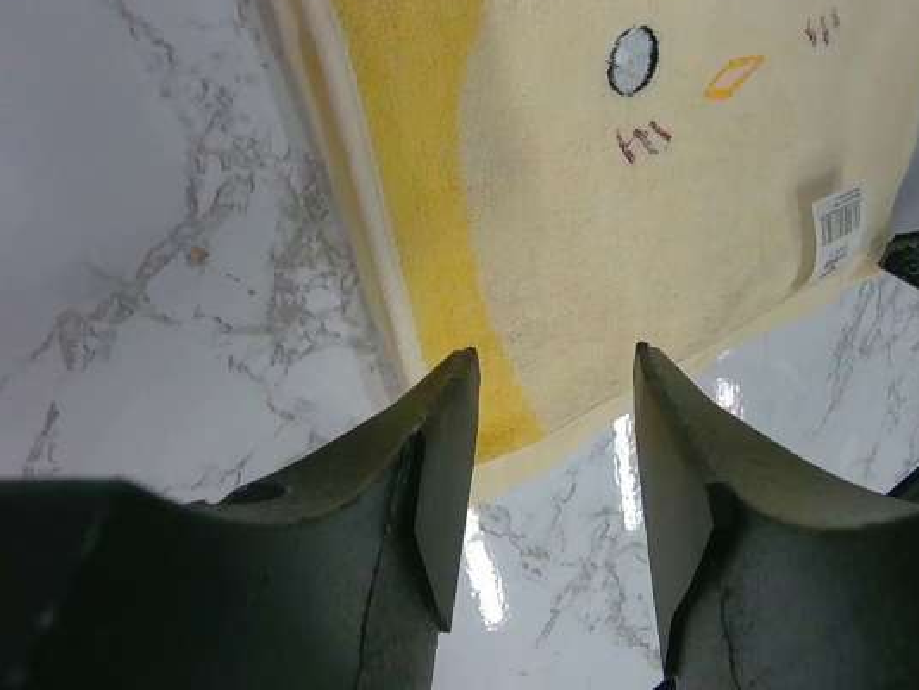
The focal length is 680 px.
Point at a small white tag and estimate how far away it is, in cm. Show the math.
Location: (838, 214)
Opposite edges: (835, 271), (839, 193)
Apparent size = √((839 - 835)² + (271 - 193)²) = 78 px
Actual size ≈ 3.4 cm
Distance = focal length · actual size / apparent size = 680 · 3.4 / 78 = 29.6 cm
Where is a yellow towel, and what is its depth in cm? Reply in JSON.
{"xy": [612, 94], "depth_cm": 20.1}
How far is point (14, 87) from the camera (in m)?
0.131
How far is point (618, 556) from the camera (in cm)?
29.4
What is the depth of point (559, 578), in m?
0.276
